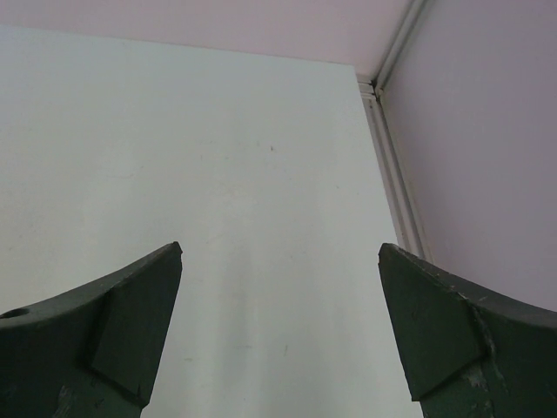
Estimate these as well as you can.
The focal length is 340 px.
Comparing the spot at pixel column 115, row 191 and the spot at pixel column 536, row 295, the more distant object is the spot at pixel column 115, row 191.
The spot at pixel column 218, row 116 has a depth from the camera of 20.5 inches.
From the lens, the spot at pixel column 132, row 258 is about 15.3 inches away.
